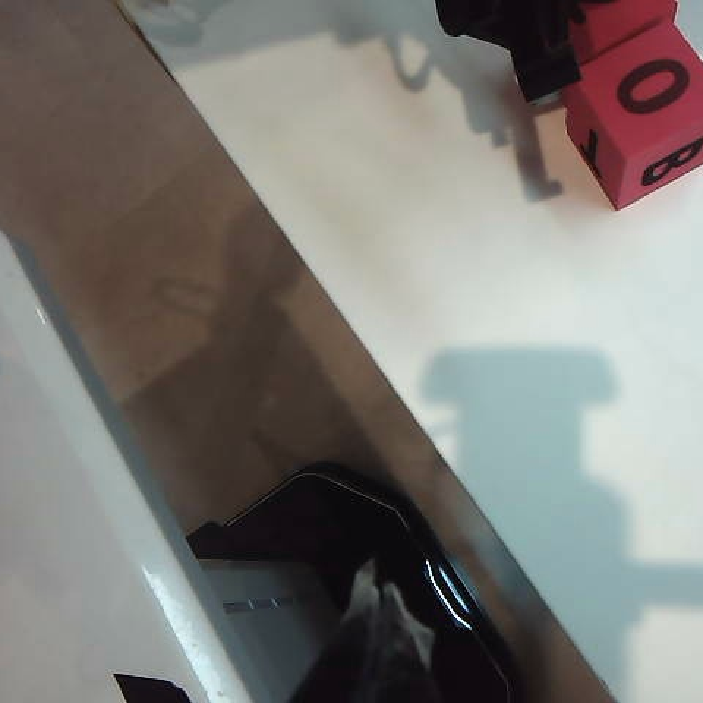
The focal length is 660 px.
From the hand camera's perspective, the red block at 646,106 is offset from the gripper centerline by 0.021 m up.
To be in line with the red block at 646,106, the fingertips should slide 0.092 m right.
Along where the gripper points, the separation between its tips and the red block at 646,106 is 0.239 m.
